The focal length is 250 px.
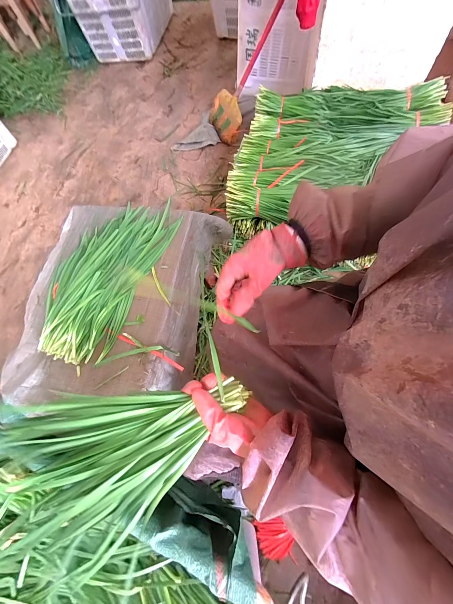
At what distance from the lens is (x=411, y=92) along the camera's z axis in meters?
0.79

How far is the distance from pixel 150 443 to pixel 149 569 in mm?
307

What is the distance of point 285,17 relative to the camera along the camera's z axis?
35.93 inches

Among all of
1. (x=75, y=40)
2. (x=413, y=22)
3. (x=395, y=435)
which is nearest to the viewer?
(x=395, y=435)

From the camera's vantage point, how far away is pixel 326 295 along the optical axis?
408mm

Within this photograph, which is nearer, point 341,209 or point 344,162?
point 341,209

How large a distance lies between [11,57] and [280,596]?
249.0cm

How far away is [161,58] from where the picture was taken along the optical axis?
1404mm

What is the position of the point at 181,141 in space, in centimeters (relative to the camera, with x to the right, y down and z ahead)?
(-21.1, -74.9, 118.1)

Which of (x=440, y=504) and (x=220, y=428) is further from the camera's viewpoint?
(x=220, y=428)

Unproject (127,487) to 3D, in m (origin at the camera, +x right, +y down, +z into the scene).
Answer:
(-0.117, 0.219, 0.298)

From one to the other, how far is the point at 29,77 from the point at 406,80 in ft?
5.97

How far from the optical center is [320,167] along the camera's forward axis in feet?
2.57

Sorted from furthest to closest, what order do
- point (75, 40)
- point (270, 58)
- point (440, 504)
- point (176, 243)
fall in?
point (75, 40) > point (270, 58) > point (176, 243) > point (440, 504)

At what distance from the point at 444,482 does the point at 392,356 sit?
85 mm

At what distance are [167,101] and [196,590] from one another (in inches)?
69.29

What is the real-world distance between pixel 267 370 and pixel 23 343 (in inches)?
20.62

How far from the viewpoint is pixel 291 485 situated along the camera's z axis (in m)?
0.27

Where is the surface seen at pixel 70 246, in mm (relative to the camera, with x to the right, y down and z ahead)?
(-398, -142, 645)

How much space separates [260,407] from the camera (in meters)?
0.34

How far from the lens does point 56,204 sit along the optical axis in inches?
44.69

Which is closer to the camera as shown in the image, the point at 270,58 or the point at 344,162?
the point at 344,162

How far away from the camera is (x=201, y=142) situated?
1.16 metres
